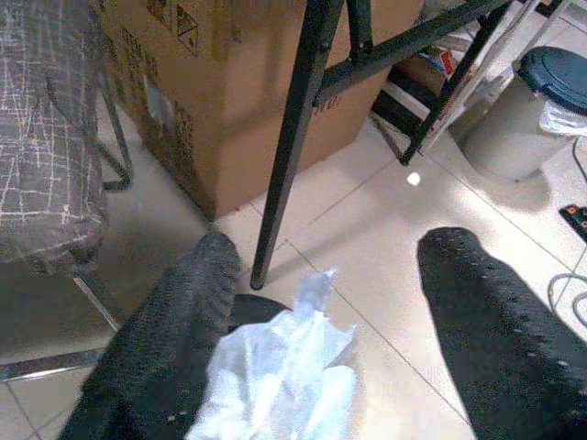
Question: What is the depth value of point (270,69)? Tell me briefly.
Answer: The camera is separated from point (270,69) by 51.9 cm.

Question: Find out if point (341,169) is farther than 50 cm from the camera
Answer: yes

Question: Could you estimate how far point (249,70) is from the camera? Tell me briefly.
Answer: The camera sees point (249,70) at a depth of 49.1 cm.

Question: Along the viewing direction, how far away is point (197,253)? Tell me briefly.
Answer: The depth of point (197,253) is 9.0 cm.

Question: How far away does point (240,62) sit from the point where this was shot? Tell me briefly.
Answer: Point (240,62) has a depth from the camera of 47.1 cm.

